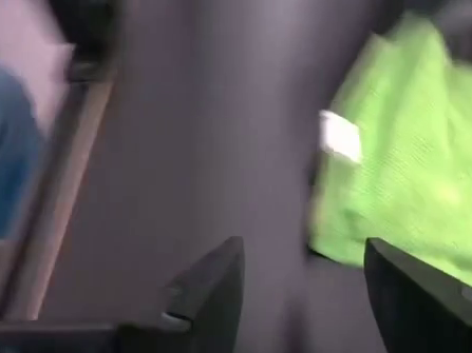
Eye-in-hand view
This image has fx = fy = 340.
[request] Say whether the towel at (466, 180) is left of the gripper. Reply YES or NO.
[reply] NO
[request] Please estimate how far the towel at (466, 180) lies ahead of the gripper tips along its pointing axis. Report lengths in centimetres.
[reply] 7.7 centimetres.
